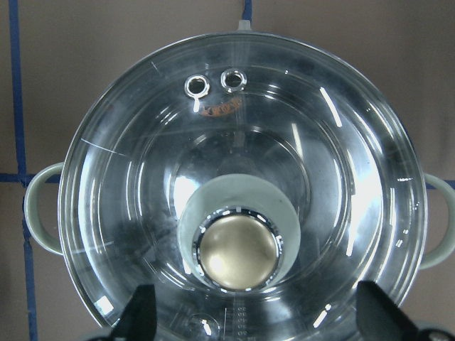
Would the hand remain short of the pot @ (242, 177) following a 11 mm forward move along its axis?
Yes
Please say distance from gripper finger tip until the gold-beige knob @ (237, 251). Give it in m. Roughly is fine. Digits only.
0.02
